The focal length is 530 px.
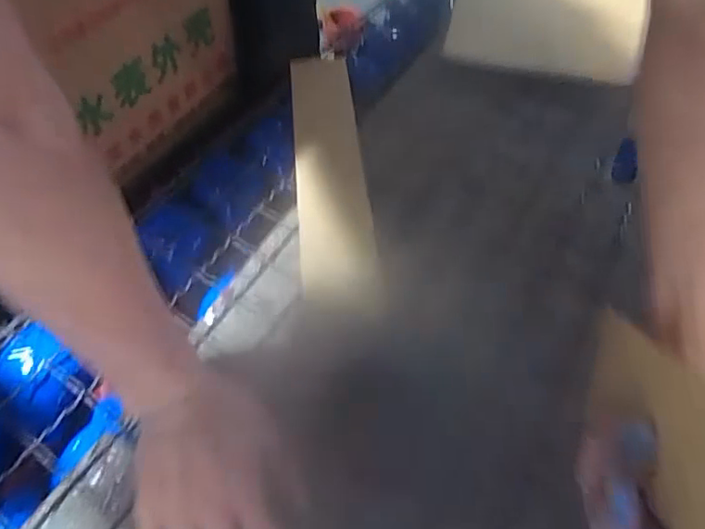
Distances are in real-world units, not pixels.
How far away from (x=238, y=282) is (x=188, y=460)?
17.0 cm

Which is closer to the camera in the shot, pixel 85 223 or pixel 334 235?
pixel 85 223

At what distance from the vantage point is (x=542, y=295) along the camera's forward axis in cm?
49.5

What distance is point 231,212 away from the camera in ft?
1.848

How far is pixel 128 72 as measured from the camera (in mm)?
528

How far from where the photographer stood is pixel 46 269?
281mm

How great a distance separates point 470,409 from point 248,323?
0.638 feet

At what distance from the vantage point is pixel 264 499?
1.205ft

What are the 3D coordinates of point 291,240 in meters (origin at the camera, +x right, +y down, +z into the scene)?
(-0.060, -0.025, 0.521)

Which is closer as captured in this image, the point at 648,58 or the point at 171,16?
the point at 648,58

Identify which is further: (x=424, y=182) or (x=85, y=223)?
(x=424, y=182)

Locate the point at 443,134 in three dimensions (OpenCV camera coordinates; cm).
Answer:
(10.7, -15.4, 61.8)

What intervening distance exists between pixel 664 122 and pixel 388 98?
15.00 inches

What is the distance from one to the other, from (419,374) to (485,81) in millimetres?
432

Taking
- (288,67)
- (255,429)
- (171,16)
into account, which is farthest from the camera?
(288,67)

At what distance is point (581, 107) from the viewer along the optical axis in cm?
63.5

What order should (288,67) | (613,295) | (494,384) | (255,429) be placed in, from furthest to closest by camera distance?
(288,67) → (613,295) → (494,384) → (255,429)

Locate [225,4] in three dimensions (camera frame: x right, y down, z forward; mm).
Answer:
(-150, -308, 600)

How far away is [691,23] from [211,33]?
1.635 ft

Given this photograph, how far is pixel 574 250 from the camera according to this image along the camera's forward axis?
0.522m

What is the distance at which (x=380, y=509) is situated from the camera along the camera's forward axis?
1.257 feet

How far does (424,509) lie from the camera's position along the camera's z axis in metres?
0.386

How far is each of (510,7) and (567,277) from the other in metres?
0.483
